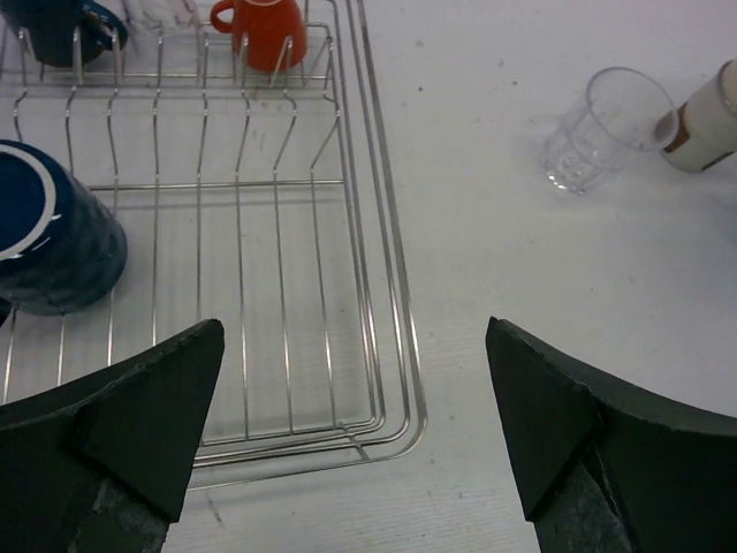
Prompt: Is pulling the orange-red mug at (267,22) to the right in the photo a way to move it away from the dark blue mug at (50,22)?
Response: yes

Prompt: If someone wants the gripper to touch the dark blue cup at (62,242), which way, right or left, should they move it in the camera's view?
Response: left

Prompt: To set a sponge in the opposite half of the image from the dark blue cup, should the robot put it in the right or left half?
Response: right

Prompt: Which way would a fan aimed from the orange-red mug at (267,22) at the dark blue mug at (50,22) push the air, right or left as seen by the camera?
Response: left

